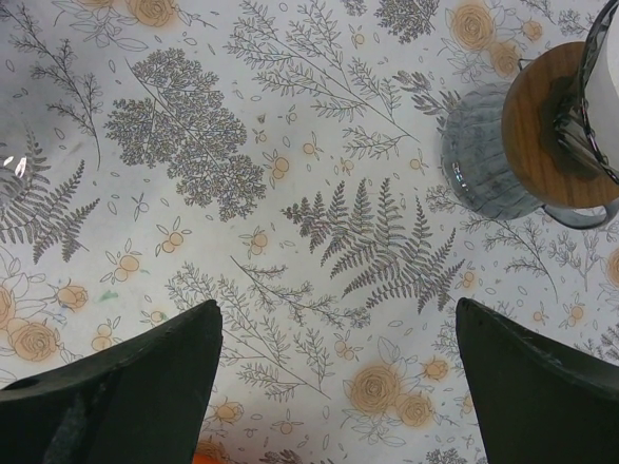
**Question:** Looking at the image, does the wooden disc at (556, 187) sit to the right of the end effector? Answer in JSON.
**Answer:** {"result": true}

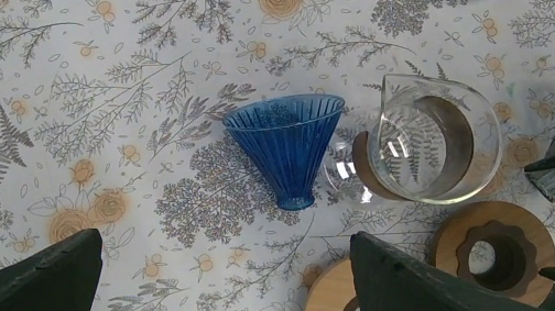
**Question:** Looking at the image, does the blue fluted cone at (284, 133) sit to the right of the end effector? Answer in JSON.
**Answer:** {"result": true}

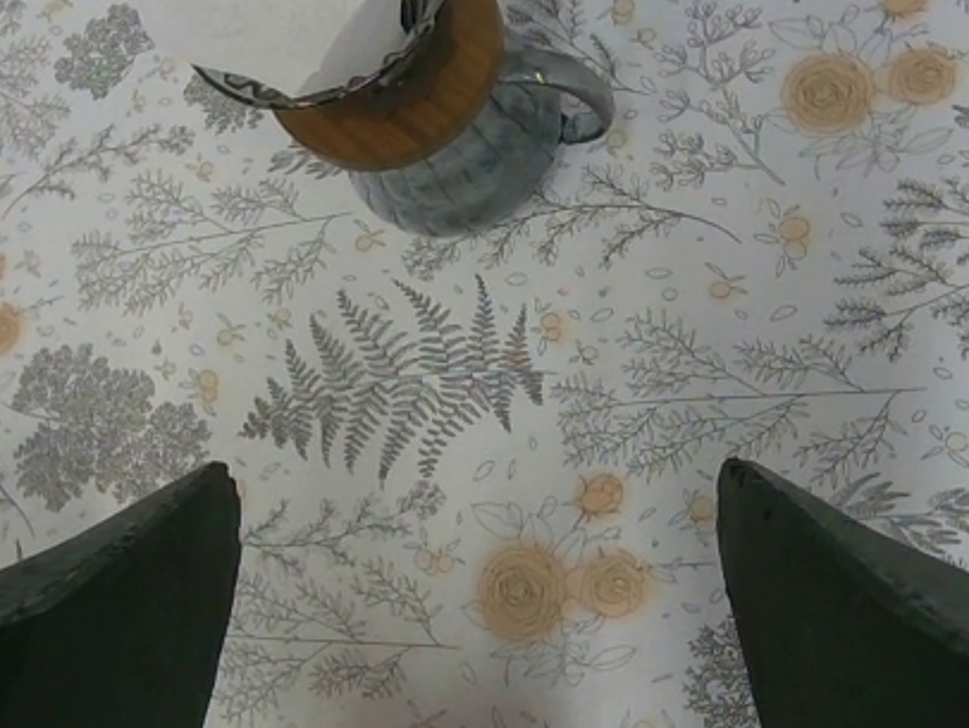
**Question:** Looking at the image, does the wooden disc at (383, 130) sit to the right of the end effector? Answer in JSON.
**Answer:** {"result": false}

